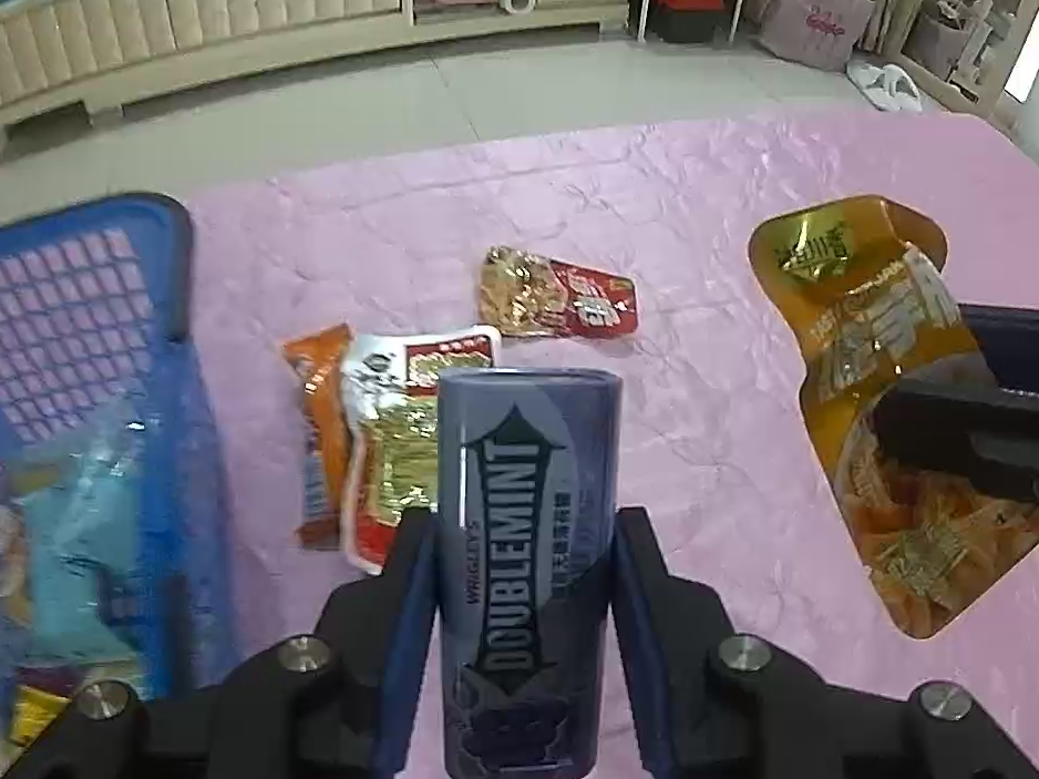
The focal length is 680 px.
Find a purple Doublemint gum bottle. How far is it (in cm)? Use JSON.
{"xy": [526, 557], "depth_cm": 10.1}
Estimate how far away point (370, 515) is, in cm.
27.7
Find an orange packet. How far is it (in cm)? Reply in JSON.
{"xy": [321, 424], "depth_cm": 30.5}
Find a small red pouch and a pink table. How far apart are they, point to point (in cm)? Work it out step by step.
Small red pouch: at (559, 297), depth: about 36.9 cm
Pink table: at (731, 491), depth: about 30.7 cm
Gap across the image: about 12.4 cm
Depth gap = 36.9 - 30.7 = 6.2 cm
Straight-line distance = sqrt(gap across the image^2 + depth gap^2) = sqrt(12.4^2 + 6.2^2) = 13.9 cm
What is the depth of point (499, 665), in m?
0.101
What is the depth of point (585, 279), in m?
0.374
